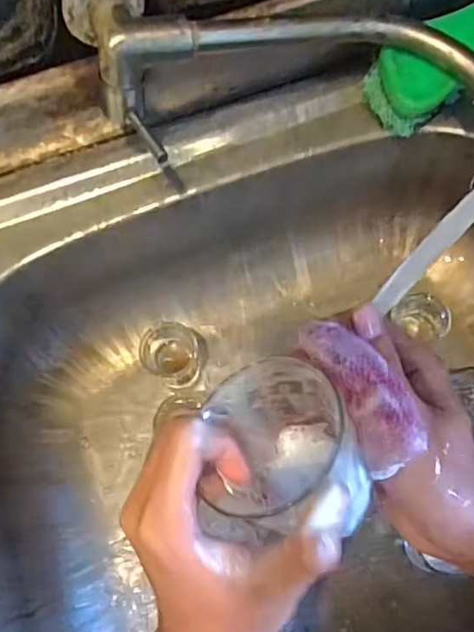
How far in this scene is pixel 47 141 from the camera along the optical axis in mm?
395

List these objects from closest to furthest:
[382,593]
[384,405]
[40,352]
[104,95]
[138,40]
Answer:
1. [384,405]
2. [138,40]
3. [104,95]
4. [382,593]
5. [40,352]

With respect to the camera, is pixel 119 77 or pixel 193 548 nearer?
pixel 193 548

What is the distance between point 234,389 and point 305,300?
0.819ft

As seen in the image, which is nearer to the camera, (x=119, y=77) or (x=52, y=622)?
(x=119, y=77)

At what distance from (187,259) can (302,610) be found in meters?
0.289

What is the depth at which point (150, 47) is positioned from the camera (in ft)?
1.036

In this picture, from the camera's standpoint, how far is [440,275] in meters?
0.493

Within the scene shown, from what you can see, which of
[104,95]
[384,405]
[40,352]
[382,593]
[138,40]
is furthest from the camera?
[40,352]

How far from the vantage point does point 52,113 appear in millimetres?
370

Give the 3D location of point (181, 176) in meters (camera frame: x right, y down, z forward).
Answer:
(-0.040, -0.100, 0.408)

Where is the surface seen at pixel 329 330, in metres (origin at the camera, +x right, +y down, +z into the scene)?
(0.041, 0.007, 0.243)

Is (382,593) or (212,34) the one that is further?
(382,593)

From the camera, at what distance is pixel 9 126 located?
370 millimetres

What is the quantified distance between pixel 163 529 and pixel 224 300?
288 millimetres

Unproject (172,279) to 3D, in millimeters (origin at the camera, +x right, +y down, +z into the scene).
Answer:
(-55, -31, 477)

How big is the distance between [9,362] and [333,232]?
0.297m

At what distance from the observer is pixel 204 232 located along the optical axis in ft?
1.448

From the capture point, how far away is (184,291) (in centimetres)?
48.9

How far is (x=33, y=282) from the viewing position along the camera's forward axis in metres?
0.419

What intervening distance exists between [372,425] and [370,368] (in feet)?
0.080

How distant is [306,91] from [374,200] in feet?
0.373

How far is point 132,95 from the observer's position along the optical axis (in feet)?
1.129
